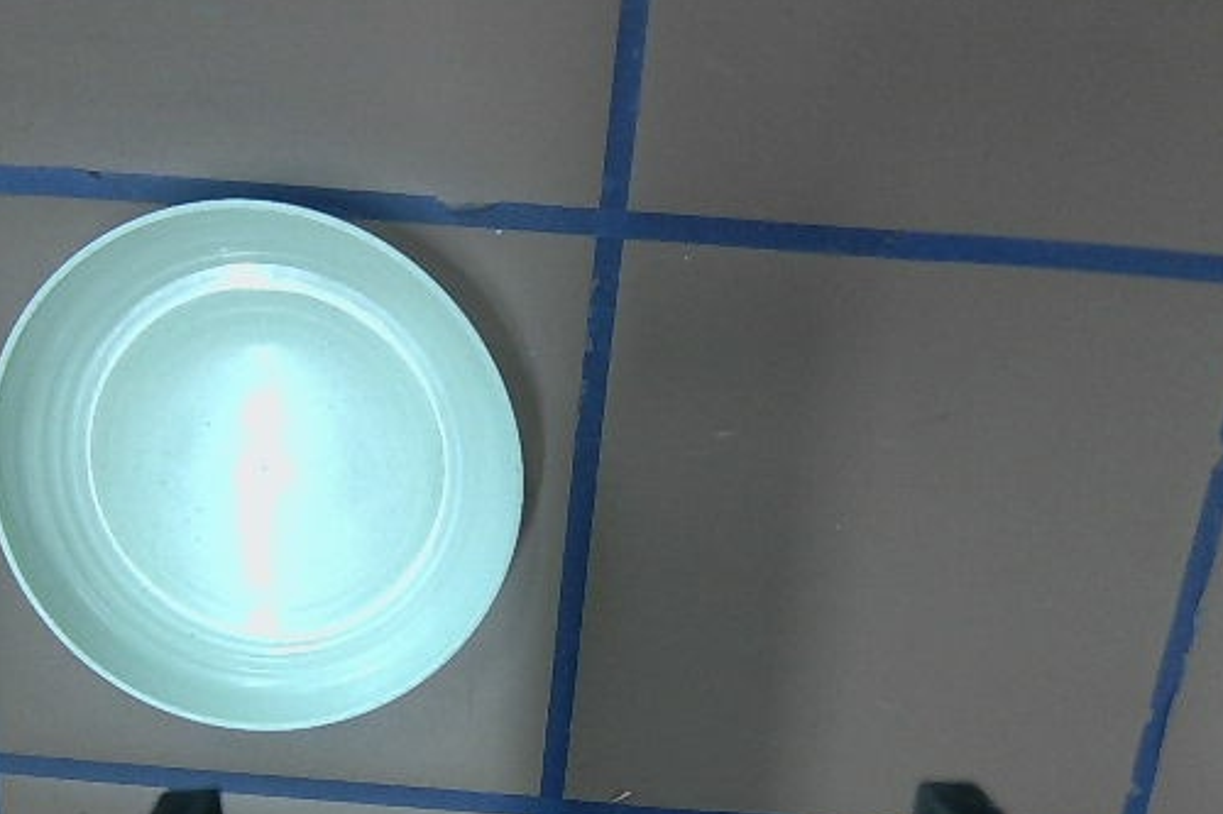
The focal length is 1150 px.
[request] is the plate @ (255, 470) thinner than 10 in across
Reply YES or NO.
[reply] YES
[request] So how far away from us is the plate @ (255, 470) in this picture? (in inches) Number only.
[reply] 16.9
